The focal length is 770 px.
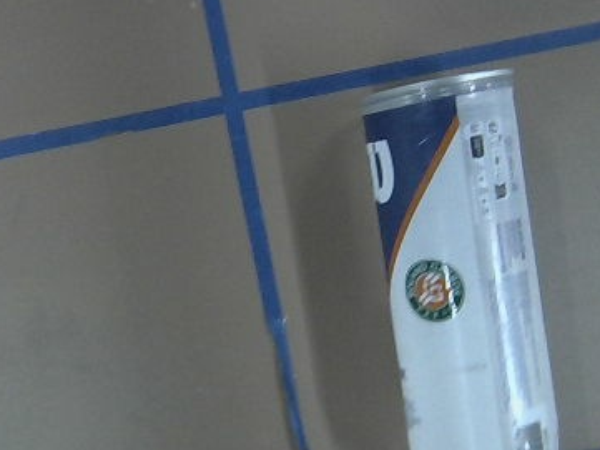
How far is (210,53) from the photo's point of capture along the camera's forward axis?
0.419 meters

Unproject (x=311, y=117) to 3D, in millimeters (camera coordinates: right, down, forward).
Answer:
(6, -59, 430)

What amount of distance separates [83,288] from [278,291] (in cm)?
10.7

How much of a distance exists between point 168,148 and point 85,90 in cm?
5.4

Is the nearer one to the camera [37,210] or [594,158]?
[37,210]

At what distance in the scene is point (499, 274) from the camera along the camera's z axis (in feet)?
1.246

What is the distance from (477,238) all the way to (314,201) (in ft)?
0.315

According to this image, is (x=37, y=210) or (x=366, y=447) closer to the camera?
(x=37, y=210)

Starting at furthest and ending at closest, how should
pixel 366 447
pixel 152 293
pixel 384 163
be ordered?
pixel 366 447 → pixel 152 293 → pixel 384 163

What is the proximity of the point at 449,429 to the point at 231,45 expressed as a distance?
231 mm

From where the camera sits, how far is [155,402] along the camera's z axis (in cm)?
42.1

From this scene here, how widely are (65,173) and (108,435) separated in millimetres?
147

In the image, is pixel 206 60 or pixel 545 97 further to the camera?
pixel 545 97

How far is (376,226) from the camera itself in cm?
44.0

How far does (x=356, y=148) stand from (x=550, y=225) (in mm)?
121

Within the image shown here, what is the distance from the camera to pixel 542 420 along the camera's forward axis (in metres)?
0.393

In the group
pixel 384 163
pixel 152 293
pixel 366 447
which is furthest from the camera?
pixel 366 447

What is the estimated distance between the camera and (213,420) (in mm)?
427

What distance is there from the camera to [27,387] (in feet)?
1.338

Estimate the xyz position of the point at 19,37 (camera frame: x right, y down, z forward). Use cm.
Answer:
(-14.9, -10.0, 40.1)

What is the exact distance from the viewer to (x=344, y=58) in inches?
17.01

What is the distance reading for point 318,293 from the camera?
1.429 feet

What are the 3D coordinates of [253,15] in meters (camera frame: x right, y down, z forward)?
(-0.026, -0.113, 0.422)
